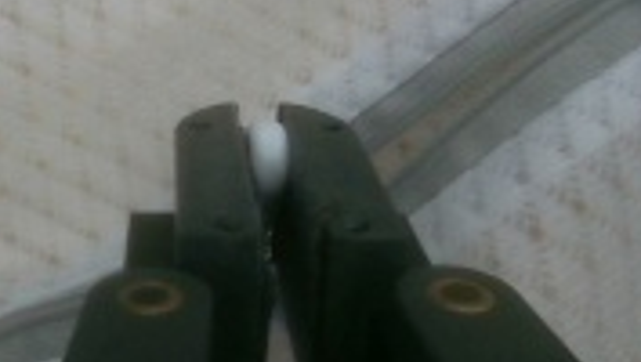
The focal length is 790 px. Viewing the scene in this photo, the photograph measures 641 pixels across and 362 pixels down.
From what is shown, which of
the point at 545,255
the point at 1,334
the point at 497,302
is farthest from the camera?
the point at 545,255

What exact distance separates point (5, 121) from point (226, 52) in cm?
3.9

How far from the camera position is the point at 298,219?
0.083m

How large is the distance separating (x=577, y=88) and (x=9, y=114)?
94 millimetres

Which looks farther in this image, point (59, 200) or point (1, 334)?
point (59, 200)

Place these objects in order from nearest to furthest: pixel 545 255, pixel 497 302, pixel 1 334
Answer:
pixel 497 302 < pixel 1 334 < pixel 545 255

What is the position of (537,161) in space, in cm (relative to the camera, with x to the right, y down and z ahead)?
(3.4, -0.4, 13.4)

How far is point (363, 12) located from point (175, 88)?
35 millimetres

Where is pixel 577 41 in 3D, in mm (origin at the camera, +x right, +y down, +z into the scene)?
(42, -24, 140)

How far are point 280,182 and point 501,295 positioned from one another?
2.8cm

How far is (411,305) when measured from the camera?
0.070 metres

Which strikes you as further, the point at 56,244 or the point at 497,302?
the point at 56,244

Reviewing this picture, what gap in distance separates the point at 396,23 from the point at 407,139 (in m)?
0.024

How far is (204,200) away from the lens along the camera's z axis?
0.258ft

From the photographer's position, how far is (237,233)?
0.244 feet

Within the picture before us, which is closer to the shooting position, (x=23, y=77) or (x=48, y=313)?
(x=48, y=313)

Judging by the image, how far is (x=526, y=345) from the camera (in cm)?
6.7

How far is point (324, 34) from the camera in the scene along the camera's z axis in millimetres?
130

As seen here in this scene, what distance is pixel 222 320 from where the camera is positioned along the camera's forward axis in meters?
0.074

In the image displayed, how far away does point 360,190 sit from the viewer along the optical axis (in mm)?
83

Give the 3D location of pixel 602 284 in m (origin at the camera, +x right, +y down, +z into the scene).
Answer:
(0.039, 0.014, 0.122)

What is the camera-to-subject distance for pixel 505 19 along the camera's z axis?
138mm
